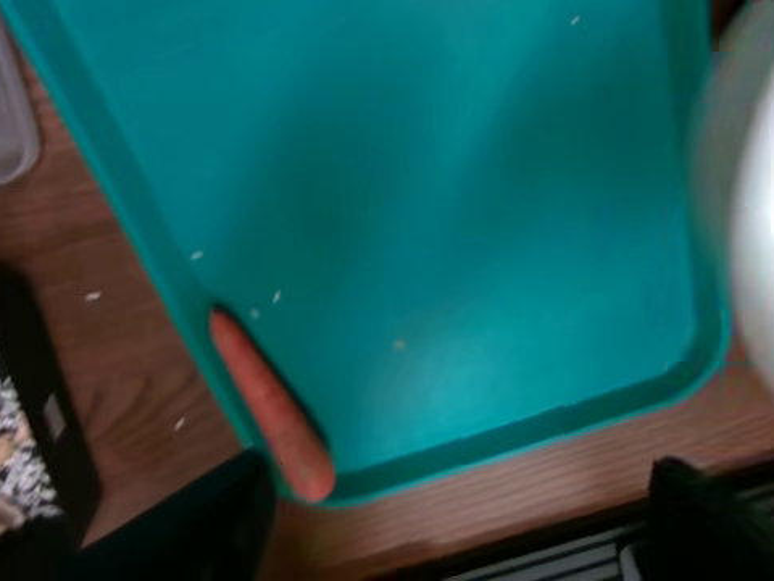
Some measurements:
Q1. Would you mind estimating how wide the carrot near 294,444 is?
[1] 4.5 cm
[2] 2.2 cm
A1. 2

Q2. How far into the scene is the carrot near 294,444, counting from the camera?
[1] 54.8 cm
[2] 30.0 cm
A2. 2

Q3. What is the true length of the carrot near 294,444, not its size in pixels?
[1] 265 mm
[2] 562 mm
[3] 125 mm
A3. 3

